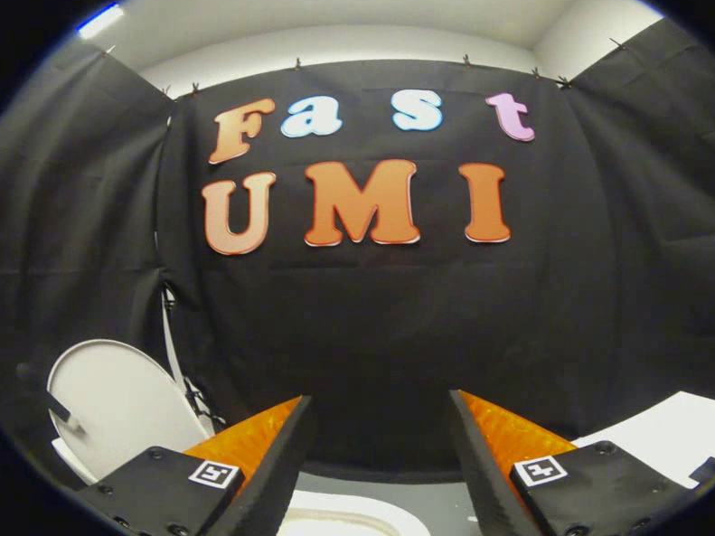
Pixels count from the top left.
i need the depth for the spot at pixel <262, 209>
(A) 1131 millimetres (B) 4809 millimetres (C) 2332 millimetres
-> A
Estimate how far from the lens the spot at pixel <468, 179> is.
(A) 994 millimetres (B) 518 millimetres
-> A
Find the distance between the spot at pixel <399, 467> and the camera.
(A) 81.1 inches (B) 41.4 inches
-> B
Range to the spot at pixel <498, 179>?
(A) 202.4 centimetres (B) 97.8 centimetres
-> B
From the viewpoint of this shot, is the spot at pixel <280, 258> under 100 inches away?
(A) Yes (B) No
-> A
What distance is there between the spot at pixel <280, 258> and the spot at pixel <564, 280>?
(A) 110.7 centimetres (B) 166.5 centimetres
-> A
